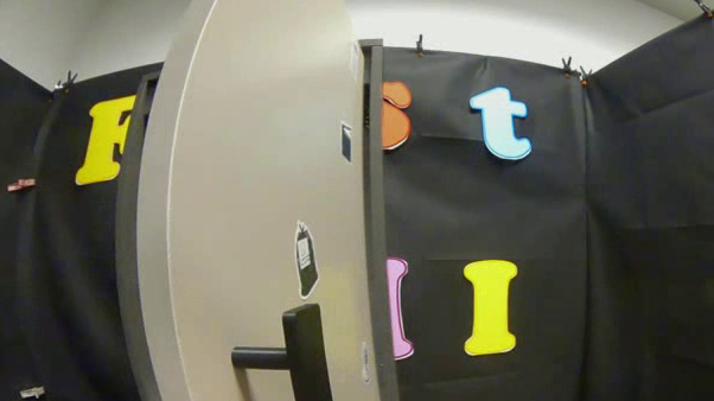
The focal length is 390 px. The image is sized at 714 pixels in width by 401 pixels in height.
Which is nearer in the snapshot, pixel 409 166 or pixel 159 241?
pixel 159 241

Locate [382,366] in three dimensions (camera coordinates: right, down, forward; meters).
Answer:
(0.020, 0.196, 0.366)

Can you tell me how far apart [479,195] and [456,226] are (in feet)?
0.368

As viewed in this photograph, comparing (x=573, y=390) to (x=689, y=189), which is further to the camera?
(x=573, y=390)

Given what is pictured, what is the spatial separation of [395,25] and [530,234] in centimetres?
91.1

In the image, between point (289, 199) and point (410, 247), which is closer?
point (289, 199)

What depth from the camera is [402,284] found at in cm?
88.1

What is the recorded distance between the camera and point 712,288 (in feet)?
1.543

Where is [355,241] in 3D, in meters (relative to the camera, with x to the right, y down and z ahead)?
(-0.002, 0.044, 0.363)

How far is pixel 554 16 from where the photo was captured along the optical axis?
1234 millimetres

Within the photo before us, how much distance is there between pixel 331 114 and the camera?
0.329 metres

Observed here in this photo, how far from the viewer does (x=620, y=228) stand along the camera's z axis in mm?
780

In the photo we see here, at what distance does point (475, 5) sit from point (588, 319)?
1315mm

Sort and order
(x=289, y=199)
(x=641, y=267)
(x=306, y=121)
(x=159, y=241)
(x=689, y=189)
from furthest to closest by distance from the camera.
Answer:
(x=641, y=267), (x=689, y=189), (x=306, y=121), (x=289, y=199), (x=159, y=241)

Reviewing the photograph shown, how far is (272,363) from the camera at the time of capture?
5.91 inches

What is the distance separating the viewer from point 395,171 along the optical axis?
0.929 m

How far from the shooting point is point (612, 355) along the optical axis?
73.7cm

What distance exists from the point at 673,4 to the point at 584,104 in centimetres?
123.0

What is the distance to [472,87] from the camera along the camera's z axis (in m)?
0.992

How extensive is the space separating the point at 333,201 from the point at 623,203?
2.685 ft

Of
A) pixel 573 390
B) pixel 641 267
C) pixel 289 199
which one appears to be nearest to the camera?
pixel 289 199

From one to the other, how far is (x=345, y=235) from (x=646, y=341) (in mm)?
790

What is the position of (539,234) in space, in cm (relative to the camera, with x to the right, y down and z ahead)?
(47.7, 9.3, 91.7)
